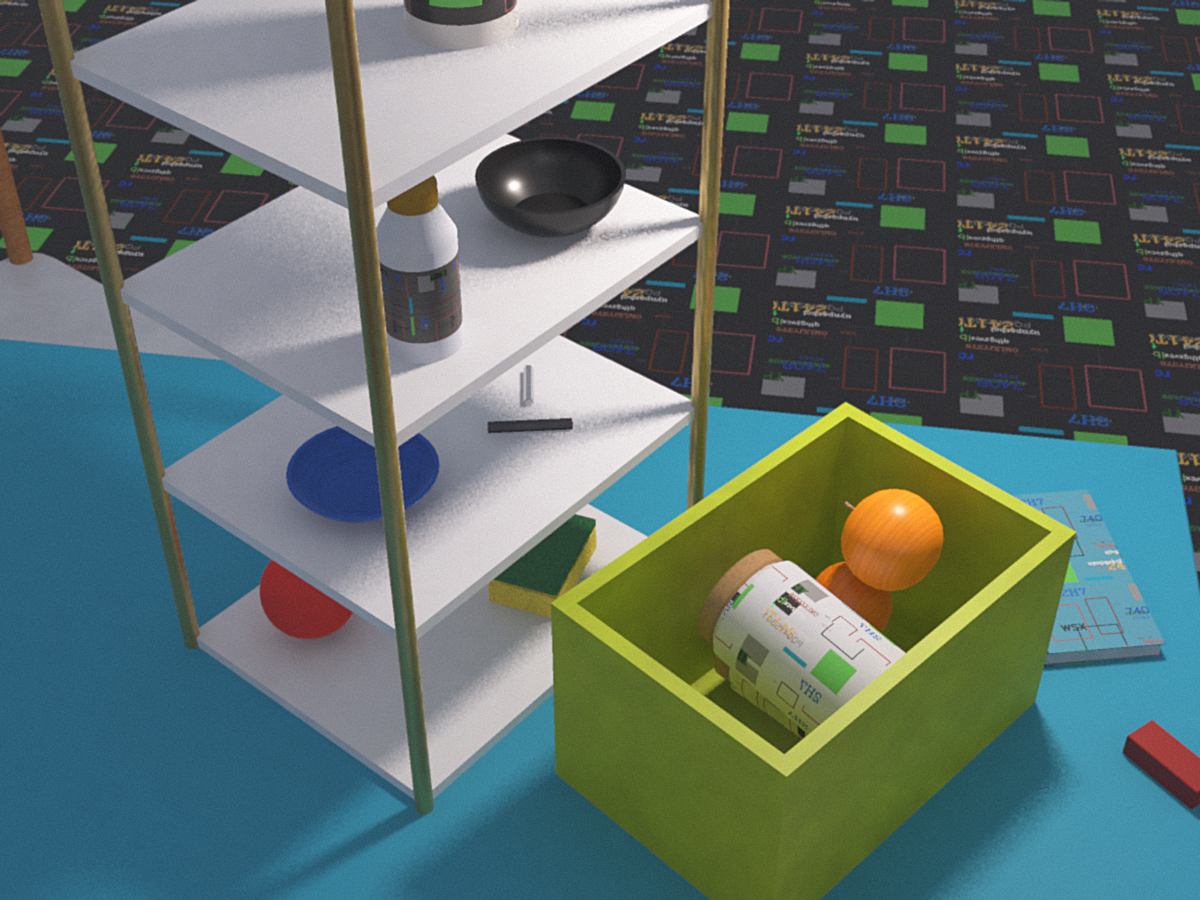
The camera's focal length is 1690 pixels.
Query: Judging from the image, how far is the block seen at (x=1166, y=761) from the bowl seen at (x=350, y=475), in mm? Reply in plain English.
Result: About 605 millimetres apart.
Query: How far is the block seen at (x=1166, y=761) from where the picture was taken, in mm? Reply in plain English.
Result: I'd estimate 1181 millimetres.
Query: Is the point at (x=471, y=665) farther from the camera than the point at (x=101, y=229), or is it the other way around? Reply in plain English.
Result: That's the point at (x=471, y=665).
